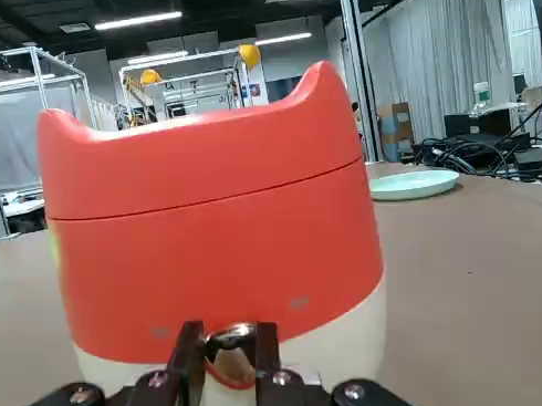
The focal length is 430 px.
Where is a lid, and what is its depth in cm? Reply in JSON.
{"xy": [225, 154], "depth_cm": 16.3}
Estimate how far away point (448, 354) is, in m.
0.291
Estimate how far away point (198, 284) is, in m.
0.169
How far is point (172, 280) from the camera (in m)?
0.169
